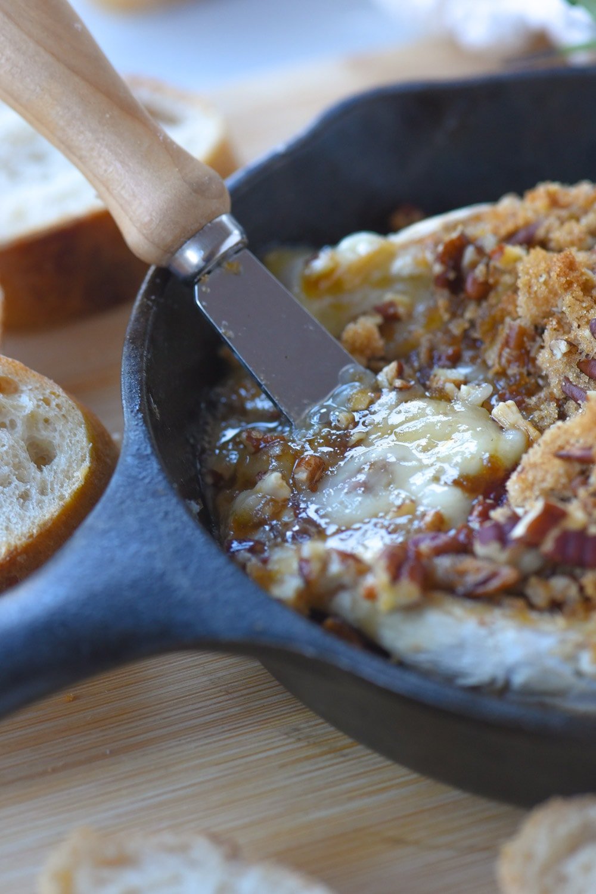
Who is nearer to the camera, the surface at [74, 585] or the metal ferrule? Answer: The surface at [74, 585]
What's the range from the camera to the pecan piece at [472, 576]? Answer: 26.4 cm
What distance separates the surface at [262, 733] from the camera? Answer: 28.9 cm
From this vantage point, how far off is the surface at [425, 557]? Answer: 26.8 cm
